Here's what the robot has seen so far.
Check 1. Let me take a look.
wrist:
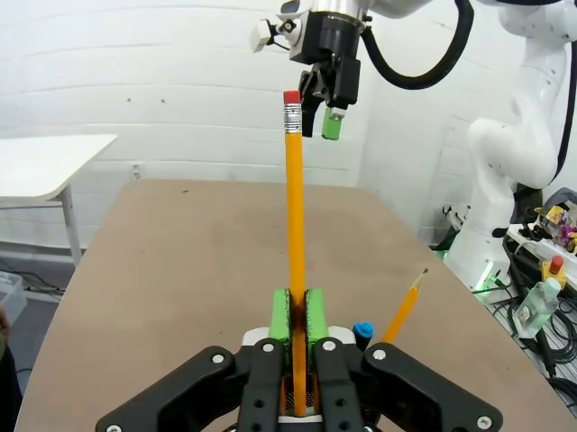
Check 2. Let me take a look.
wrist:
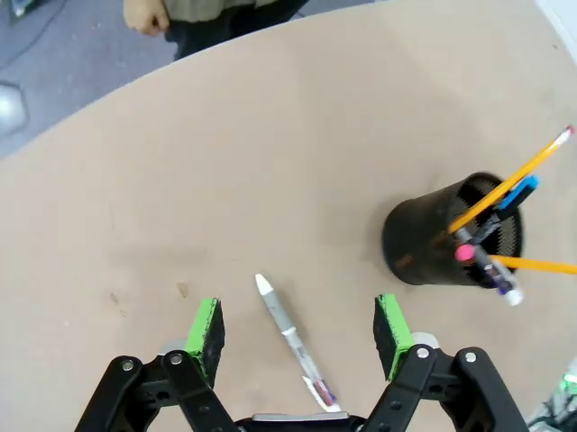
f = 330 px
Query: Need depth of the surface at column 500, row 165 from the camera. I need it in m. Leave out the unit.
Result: 0.32
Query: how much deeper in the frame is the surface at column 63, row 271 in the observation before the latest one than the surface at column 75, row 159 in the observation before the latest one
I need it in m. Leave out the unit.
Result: 0.68
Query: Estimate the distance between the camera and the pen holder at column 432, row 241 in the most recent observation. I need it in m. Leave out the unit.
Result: 0.21
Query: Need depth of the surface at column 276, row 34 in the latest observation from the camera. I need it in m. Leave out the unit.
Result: 0.29
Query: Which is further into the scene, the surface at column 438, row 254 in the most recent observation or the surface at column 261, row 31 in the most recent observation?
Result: surface at column 261, row 31 in the most recent observation
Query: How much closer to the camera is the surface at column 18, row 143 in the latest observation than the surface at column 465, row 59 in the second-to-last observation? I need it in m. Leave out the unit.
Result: 0.72
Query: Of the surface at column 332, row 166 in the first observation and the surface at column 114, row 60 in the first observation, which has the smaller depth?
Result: surface at column 114, row 60 in the first observation
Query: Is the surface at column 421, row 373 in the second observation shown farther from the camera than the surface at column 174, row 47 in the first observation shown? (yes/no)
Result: No
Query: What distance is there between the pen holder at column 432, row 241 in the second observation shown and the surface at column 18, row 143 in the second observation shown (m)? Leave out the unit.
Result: 1.39
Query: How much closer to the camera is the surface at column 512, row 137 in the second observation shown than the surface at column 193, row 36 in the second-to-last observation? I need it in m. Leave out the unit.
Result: 1.02
